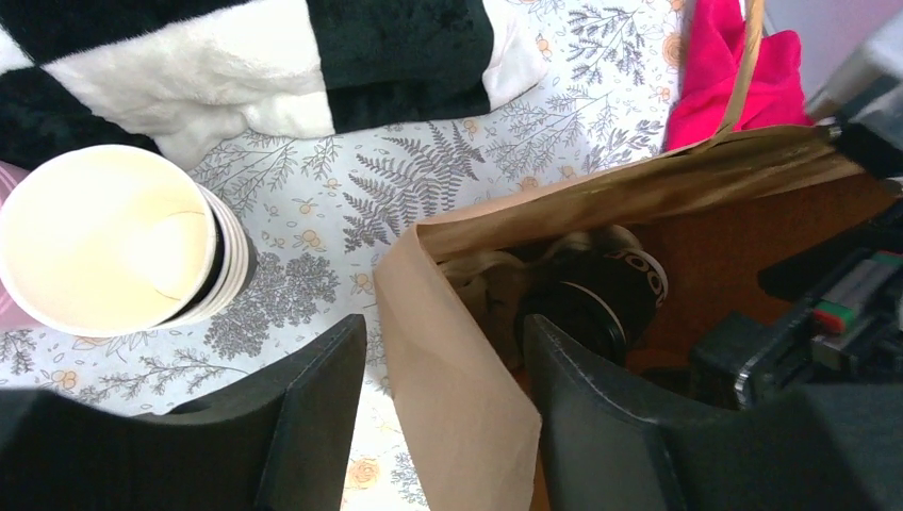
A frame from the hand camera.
Q1. If the gripper moves 3 cm in the direction it points, is it still short of the pink cup, or not? Return a boolean.
A1. True

Q2. How far left/right must the TCP travel to sit in line with the takeout coffee at (x=127, y=249) in cm?
A2. 16.0 cm left to line up with the takeout coffee at (x=127, y=249).

Q3. How far should you strafe to line up with the pink cup in cm?
A3. For the pink cup: 24.7 cm left.

Q4. find the forward offset of the takeout coffee at (x=127, y=249) from the fingertips along the approach axis
(Unit: cm)
A4. 6.6 cm from the fingertips.

